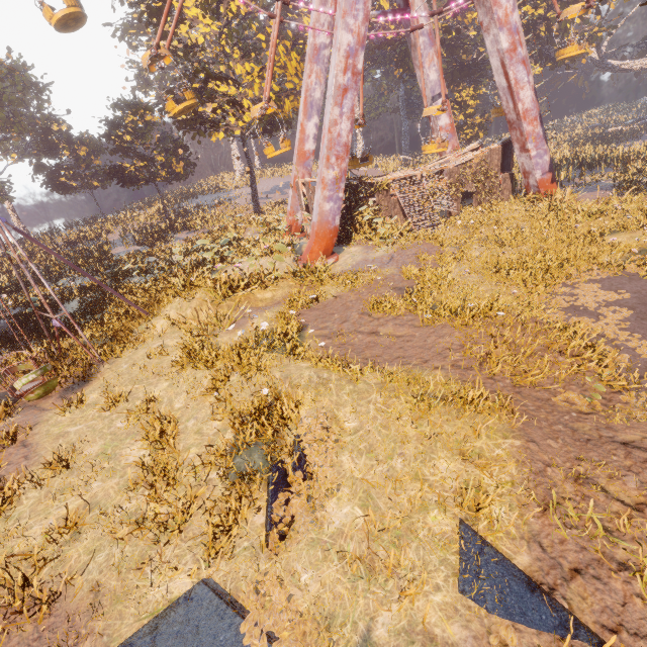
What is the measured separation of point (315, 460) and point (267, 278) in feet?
34.9

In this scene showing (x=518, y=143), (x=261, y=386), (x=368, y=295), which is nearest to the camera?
(x=261, y=386)

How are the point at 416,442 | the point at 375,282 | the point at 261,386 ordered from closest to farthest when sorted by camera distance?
the point at 416,442 < the point at 261,386 < the point at 375,282

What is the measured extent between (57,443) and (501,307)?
480 inches

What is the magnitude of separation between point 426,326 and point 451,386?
3.01 meters

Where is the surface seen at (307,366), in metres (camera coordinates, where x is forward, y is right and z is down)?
(8.22, -0.40, 1.09)

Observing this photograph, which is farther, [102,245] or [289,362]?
[102,245]

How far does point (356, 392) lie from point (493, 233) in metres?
13.9

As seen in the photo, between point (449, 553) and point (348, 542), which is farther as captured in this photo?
point (348, 542)

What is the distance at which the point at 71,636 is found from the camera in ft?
14.4

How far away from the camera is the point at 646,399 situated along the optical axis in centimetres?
650

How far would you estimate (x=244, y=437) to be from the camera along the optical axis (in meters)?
6.71

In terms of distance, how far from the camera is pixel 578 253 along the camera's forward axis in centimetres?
1261

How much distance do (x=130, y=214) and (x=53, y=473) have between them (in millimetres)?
43411

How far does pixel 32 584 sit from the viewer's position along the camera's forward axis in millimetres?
5066

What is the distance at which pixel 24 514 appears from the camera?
633 cm

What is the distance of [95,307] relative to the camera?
17.3 metres

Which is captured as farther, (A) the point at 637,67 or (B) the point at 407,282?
(A) the point at 637,67

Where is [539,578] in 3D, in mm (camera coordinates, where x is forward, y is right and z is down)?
(3871, 2583, 3055)

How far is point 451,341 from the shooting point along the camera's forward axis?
8.12m

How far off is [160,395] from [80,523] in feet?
12.0

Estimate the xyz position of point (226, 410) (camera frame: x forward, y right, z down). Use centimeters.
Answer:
(770, -230, 208)

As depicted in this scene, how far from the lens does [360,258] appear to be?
17.3m
